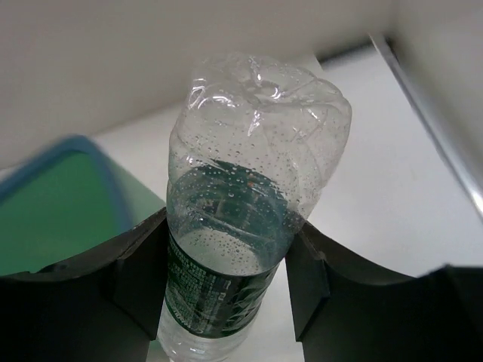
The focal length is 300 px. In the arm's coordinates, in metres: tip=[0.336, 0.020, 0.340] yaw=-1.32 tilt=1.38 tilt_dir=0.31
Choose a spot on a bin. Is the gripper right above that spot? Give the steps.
Bin: pixel (60, 204)
Where the gripper would land: (311, 298)
Offset right in the image ≈ -0.274 m
Offset up in the image ≈ 0.095 m
Image right, in the arm's axes = (cos(yaw), sin(yaw)) = (cos(-1.32), sin(-1.32)) = (0.248, -0.969)
Image up, in the arm's axes = (-sin(yaw), cos(yaw)) = (0.969, 0.248)
Move = offset right * image right + offset up * image up = -0.274 * (0.248, -0.969) + 0.095 * (0.969, 0.248) = (0.024, 0.289) m
New position = tip + move = (0.336, 0.020) + (0.024, 0.289) = (0.360, 0.309) m
Length of the move = sqrt(0.024^2 + 0.289^2) = 0.290 m
Lined up (within 0.02 m)? 0.290 >= 0.02, so no
